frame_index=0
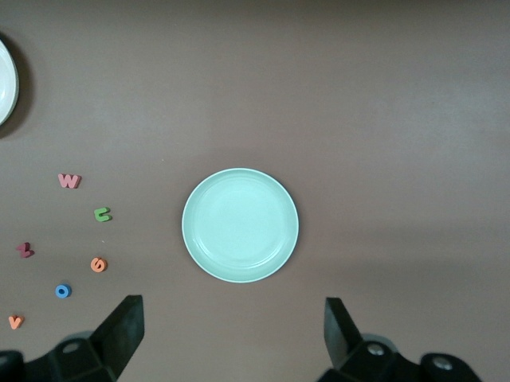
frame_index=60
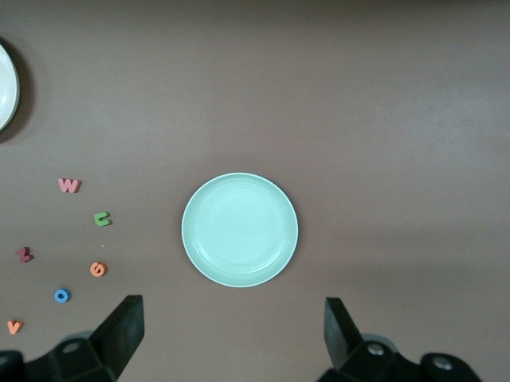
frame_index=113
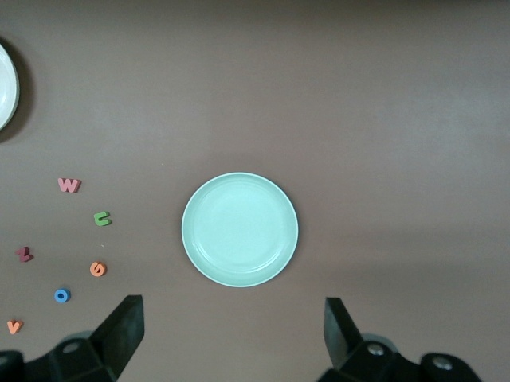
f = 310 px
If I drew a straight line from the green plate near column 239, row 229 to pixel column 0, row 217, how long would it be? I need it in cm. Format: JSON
{"answer_cm": 44.5}
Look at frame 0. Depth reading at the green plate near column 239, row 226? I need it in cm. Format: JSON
{"answer_cm": 54.3}
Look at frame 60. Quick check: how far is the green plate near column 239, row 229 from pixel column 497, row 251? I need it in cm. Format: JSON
{"answer_cm": 44.8}
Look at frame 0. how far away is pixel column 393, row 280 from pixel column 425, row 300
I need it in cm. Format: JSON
{"answer_cm": 6.8}
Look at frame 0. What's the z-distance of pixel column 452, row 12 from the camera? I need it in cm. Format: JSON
{"answer_cm": 49.8}
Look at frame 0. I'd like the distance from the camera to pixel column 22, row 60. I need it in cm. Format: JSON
{"answer_cm": 53.6}
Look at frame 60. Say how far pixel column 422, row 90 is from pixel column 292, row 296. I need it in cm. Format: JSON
{"answer_cm": 42.0}
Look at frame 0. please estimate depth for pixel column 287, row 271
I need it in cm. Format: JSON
{"answer_cm": 55.2}
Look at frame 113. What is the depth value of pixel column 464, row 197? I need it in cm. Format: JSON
{"answer_cm": 52.5}
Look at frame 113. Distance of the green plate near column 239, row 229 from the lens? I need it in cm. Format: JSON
{"answer_cm": 54.3}
